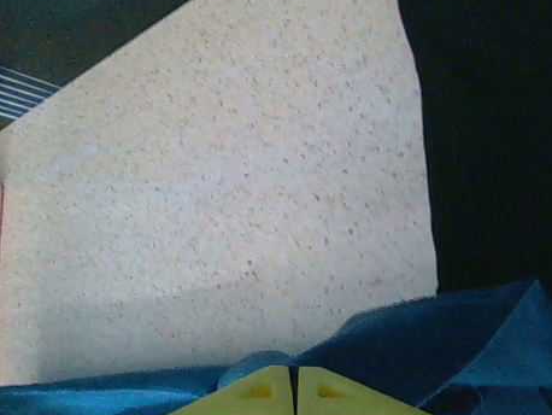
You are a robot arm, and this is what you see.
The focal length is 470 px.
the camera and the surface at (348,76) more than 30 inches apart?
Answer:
No.
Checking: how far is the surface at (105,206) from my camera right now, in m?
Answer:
Roughly 0.498 metres.
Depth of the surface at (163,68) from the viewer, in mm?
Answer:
Roughly 460 millimetres.
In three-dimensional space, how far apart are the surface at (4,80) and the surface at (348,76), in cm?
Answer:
Roughly 42.5 centimetres.
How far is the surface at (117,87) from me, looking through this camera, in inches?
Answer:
Roughly 19.8 inches.
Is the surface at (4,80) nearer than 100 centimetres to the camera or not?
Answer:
Yes.
